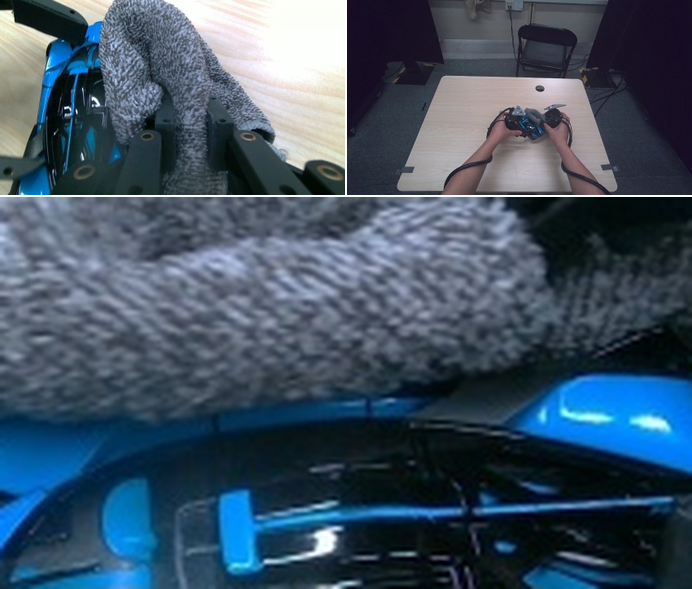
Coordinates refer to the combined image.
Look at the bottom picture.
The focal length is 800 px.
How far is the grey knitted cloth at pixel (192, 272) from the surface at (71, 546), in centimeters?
~4.0 centimeters
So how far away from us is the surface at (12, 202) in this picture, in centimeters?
9.9 centimeters.
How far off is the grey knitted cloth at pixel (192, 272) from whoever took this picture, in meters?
0.101 meters or so.
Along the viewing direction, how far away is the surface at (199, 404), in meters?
Close to 0.104 meters.
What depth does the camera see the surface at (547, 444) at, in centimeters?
About 11.9 centimeters.
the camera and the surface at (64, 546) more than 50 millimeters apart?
yes
